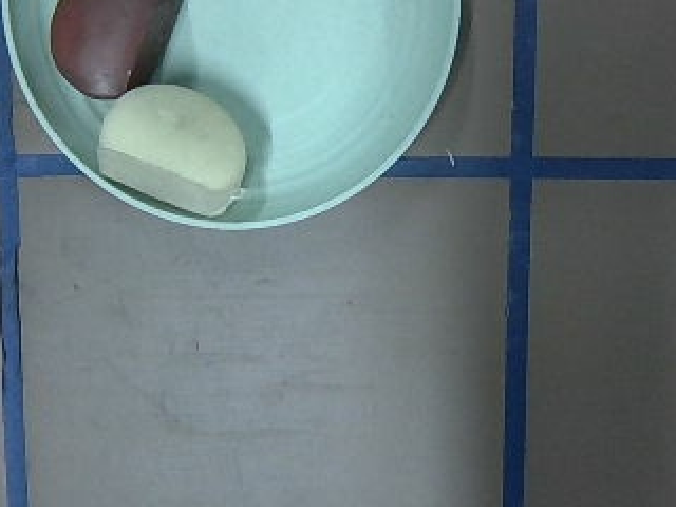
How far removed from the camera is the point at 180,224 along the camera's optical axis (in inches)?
18.23

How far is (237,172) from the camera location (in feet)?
1.369

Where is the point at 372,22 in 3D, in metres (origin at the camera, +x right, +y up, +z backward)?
(0.016, 0.105, -0.436)

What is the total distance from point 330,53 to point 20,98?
5.79 inches

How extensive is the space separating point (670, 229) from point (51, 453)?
315mm

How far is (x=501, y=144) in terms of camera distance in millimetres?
445

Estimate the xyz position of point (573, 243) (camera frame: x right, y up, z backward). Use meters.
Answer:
(0.109, 0.004, -0.450)

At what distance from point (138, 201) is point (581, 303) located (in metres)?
0.208

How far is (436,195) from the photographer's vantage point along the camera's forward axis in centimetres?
45.1

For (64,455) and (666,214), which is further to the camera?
(64,455)

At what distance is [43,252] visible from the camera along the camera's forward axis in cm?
47.0

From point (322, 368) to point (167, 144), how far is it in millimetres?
133

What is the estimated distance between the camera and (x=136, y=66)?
416mm

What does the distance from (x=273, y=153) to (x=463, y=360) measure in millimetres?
132

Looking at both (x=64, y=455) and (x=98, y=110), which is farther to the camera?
(x=64, y=455)

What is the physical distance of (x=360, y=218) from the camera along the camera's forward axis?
1.496 feet

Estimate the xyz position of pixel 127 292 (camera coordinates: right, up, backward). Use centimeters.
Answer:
(-10.0, -1.8, -47.1)

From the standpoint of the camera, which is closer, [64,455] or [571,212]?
[571,212]

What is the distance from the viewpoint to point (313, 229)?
459 mm

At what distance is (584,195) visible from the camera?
0.446 m

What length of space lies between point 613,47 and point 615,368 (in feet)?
0.490
